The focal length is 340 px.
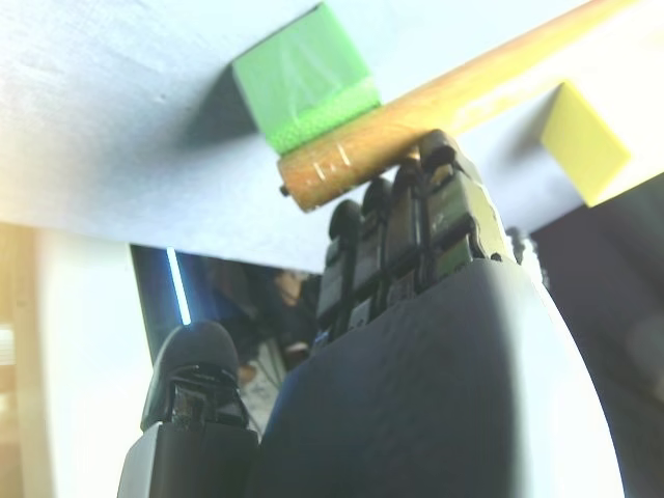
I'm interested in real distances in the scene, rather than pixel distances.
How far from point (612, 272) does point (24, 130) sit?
1.066m

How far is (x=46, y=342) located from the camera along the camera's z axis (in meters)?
0.447

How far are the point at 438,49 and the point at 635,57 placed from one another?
23.6 cm

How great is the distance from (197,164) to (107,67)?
83mm

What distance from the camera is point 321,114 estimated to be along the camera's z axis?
6.41 inches

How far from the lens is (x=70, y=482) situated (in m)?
0.396

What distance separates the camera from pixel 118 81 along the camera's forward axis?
172 mm

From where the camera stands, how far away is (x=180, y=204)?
0.272m

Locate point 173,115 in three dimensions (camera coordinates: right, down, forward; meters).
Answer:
(-0.108, -0.089, 0.203)

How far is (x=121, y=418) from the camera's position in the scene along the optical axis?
46.4 cm

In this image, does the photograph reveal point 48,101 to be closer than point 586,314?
Yes

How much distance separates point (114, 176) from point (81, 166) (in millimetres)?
20

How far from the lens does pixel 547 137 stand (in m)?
0.424

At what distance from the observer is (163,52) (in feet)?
0.556

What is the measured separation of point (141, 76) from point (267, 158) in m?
0.103

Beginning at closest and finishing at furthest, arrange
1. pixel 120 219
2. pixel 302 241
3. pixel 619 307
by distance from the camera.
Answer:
pixel 120 219, pixel 302 241, pixel 619 307

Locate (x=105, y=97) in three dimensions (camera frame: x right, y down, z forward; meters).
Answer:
(-0.131, -0.088, 0.176)

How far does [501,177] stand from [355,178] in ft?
1.329

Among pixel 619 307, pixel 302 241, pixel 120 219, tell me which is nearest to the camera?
pixel 120 219

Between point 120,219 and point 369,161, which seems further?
point 120,219

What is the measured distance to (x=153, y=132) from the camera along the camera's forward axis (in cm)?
20.6

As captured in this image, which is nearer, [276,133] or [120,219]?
[276,133]

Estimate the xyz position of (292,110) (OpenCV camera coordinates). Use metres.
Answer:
(-0.030, -0.074, 0.163)
